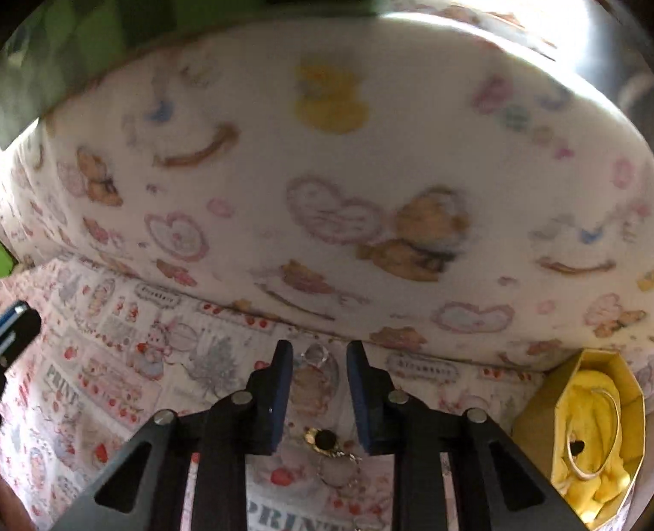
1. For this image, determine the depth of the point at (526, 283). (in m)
About 0.073 m
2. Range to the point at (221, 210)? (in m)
About 0.084 m
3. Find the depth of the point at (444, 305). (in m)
About 0.095 m
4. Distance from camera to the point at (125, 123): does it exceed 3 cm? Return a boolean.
True
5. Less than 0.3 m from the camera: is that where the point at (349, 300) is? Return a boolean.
True
